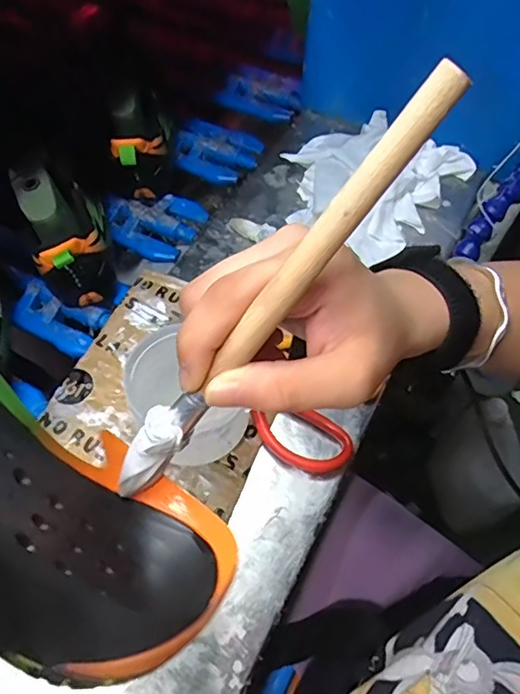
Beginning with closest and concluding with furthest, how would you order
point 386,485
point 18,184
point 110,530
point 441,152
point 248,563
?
point 110,530 < point 248,563 < point 18,184 < point 441,152 < point 386,485

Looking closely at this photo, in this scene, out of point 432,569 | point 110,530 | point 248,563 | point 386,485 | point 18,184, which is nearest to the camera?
point 110,530

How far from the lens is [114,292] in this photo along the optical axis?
570mm

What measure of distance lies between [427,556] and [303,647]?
147 millimetres

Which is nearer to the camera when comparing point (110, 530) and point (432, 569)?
point (110, 530)

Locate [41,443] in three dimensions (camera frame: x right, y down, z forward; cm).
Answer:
(-8.5, 3.8, 21.3)

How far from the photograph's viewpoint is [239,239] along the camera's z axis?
0.578m

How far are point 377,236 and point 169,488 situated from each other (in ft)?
1.393

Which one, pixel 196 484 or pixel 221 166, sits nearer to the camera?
pixel 196 484

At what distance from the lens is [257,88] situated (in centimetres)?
77.1

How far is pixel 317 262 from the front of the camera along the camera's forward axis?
169mm

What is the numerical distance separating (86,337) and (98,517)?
0.353 metres

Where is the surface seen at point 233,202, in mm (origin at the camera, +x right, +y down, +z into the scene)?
(-30, -163, 620)

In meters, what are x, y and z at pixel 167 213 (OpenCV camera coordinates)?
(-0.107, -0.155, 0.640)

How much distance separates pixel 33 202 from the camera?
46.1 cm

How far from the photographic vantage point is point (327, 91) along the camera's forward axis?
692 millimetres

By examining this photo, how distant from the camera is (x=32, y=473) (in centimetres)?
19.8

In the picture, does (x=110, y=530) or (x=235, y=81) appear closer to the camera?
(x=110, y=530)

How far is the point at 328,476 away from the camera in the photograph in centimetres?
44.3

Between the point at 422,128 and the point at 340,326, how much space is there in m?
0.078

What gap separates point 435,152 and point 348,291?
0.533 m

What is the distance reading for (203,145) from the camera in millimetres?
703

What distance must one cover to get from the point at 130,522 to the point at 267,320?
0.360 feet
